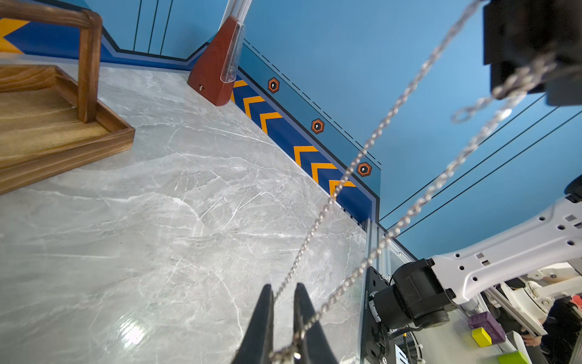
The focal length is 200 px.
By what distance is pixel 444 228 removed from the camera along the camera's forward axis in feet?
1.982

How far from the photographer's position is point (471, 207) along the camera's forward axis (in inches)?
22.06

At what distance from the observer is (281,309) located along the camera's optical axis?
1.001 ft

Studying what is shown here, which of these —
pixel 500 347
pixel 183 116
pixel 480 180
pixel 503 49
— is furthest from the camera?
pixel 500 347

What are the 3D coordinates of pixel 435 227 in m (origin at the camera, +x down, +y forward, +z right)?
(0.137, 0.612, 0.454)

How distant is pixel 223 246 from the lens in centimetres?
31.9

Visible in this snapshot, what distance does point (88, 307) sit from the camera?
0.196 m

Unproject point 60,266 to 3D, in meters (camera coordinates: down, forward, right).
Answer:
(0.082, 0.204, -0.224)

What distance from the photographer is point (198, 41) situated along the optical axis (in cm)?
63.3

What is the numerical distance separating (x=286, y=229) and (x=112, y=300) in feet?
0.921

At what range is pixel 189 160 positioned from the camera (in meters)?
0.395

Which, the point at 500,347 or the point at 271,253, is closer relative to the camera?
the point at 271,253

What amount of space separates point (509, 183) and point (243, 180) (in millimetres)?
662

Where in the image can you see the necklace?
(365, 148)

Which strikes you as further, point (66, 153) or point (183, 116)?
point (183, 116)

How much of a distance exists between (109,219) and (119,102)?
0.812ft

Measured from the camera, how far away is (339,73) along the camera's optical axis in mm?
588

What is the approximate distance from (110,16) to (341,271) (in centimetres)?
69.9
